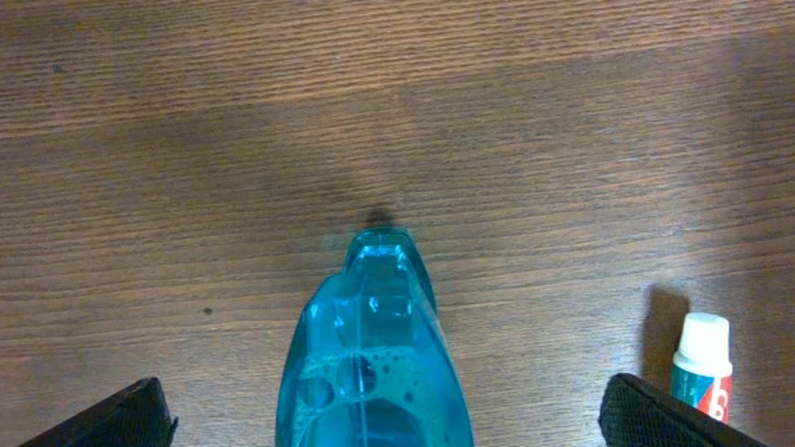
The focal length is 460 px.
How far into the scene is the mouthwash bottle at x=372, y=435, counting from the camera (meters)? 0.074 metres.
